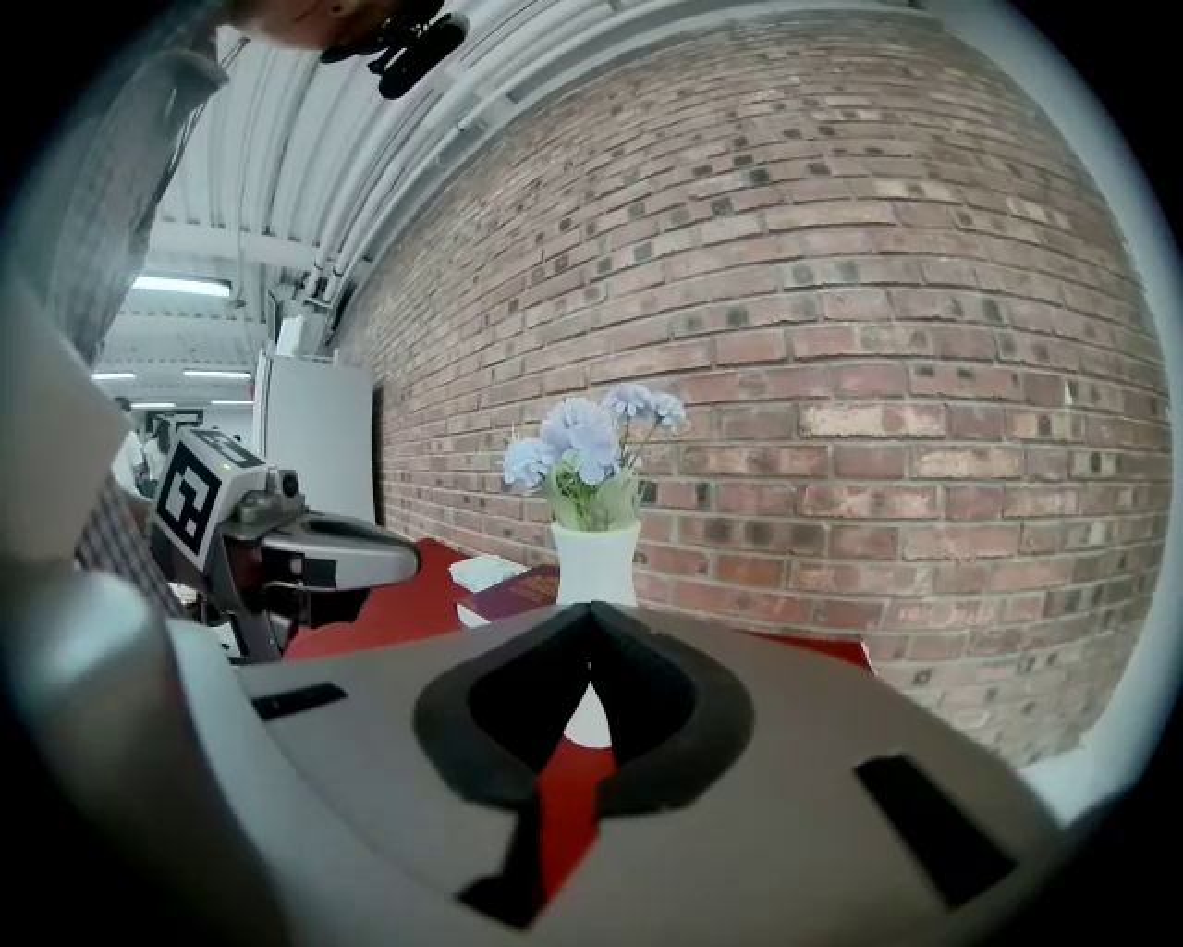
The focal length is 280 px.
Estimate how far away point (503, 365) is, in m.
0.68
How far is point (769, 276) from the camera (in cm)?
34.9
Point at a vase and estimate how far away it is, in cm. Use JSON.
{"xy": [594, 561], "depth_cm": 22.0}
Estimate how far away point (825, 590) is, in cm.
33.3
